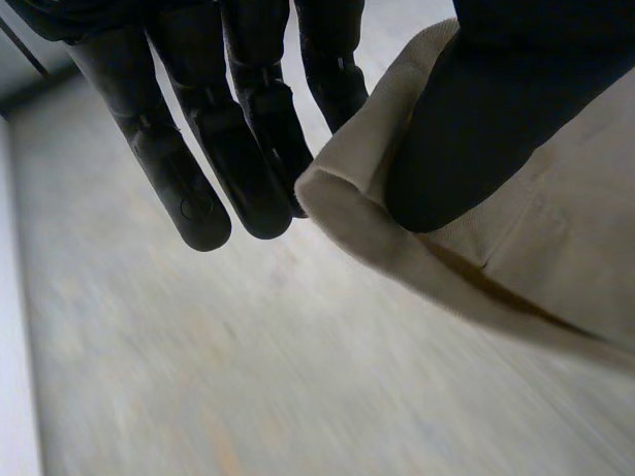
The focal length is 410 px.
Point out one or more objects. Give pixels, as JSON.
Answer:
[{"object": "tan shorts", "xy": [545, 250]}]

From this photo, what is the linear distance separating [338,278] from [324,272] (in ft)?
0.08

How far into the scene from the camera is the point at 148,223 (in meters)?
0.76

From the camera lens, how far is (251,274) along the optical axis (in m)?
0.63

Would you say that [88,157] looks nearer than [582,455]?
No

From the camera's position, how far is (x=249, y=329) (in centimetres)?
57.4

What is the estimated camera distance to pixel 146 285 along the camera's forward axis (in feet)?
2.20

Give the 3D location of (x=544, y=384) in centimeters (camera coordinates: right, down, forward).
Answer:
(25.2, 16.3, 44.6)

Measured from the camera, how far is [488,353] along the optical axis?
0.48 metres

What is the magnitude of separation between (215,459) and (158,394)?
0.13m

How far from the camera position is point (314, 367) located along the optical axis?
1.705 feet

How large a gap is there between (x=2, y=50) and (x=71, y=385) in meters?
0.99

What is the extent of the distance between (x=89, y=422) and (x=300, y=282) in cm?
35.1

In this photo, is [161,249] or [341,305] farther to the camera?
[161,249]

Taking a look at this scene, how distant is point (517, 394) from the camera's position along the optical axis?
446mm

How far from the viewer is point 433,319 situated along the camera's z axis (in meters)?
0.52

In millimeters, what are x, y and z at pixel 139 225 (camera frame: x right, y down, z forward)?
(-335, -23, 760)

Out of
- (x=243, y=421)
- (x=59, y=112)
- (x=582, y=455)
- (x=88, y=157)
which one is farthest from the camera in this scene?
(x=59, y=112)
